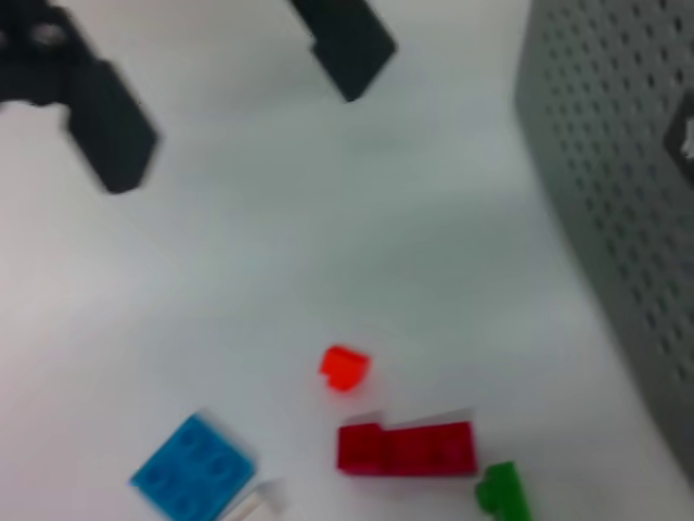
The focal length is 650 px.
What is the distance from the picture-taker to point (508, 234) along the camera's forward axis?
11.57 inches

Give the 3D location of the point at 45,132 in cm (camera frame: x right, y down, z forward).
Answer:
(-15.7, -6.7, 33.8)

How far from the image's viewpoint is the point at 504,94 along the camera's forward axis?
33.9cm

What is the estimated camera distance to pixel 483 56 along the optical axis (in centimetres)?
35.4

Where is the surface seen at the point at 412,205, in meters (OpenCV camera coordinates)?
(0.027, -0.027, 0.305)

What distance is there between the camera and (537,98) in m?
0.290

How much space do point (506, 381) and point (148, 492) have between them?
13.8cm

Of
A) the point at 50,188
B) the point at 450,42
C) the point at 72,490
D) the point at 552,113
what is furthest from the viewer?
the point at 450,42

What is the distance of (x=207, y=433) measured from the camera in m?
0.241

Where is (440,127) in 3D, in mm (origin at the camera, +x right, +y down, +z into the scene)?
(44, -68, 330)

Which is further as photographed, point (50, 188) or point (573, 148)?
point (50, 188)

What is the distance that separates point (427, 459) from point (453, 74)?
0.678 ft

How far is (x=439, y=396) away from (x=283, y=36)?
0.225 metres

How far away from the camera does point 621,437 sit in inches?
9.65

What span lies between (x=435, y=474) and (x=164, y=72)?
0.832 ft

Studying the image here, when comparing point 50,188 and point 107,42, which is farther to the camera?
point 107,42

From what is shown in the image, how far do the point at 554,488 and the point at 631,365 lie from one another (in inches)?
2.22

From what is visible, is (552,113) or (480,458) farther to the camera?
(552,113)

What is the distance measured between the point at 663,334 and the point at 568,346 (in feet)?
0.150

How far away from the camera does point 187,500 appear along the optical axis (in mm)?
227

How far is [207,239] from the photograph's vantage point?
0.299m

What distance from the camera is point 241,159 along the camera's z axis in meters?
0.324

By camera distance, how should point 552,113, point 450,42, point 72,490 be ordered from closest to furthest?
point 72,490
point 552,113
point 450,42
